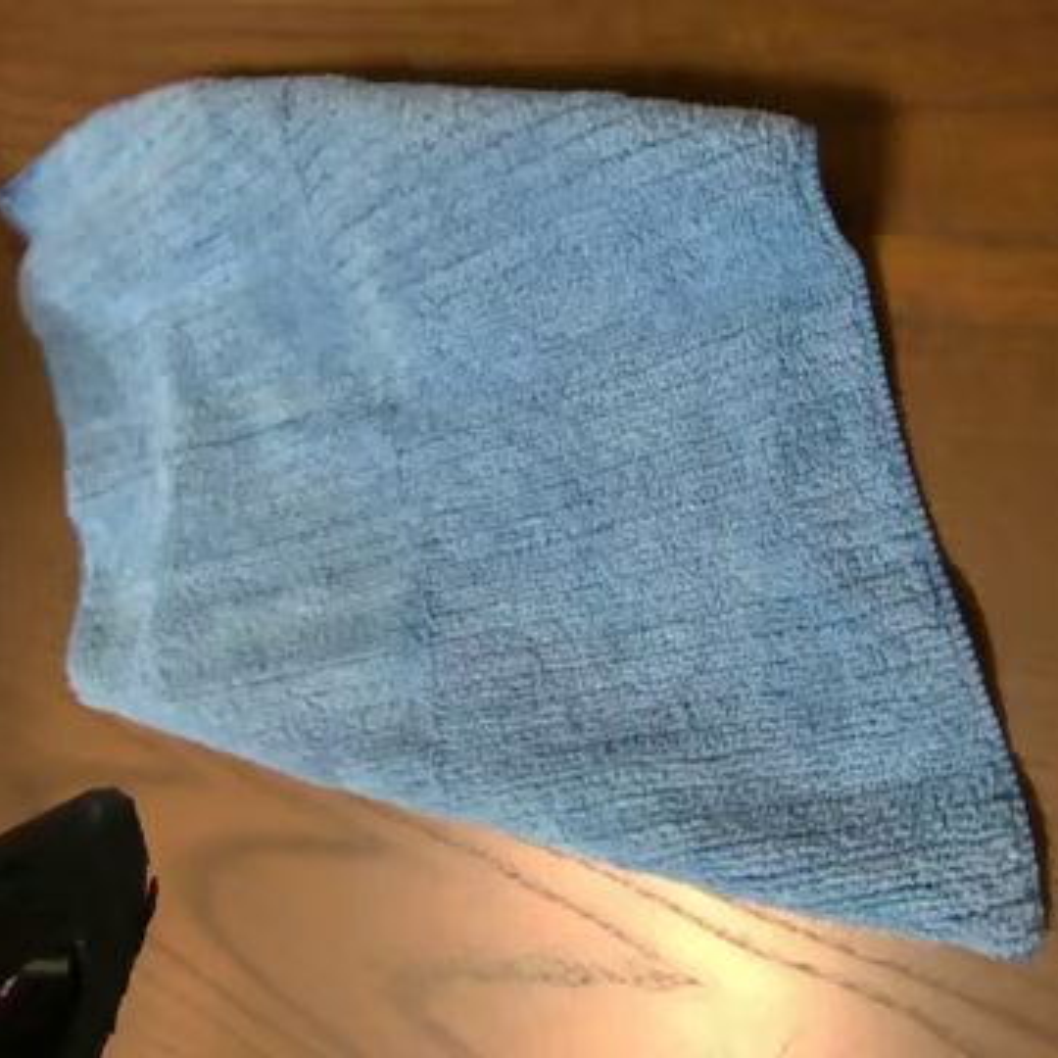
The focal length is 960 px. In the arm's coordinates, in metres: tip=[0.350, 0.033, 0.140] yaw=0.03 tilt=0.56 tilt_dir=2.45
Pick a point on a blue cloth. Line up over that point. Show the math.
Blue cloth: pixel (512, 562)
Going straight down, the gripper lands at: (868, 634)
Gap right in the picture ≈ -0.100 m
Gap up in the picture ≈ 0.012 m
Picture right, in the arm's axes = (cos(yaw), sin(yaw)) = (cos(0.03), sin(0.03)) = (1.000, 0.030)
Picture up, in the arm's axes = (-sin(yaw), cos(yaw)) = (-0.030, 1.000)
Move = gap right * picture right + gap up * picture up = -0.100 * (1.000, 0.030) + 0.012 * (-0.030, 1.000) = (-0.100, 0.009) m
Goal = tip + move = (0.350, 0.033) + (-0.100, 0.009) = (0.250, 0.042) m
Length of the move = sqrt((-0.100)^2 + 0.009^2) = 0.100 m
Lined up to begin with (within 0.02 m)? 0.100 >= 0.02, so no
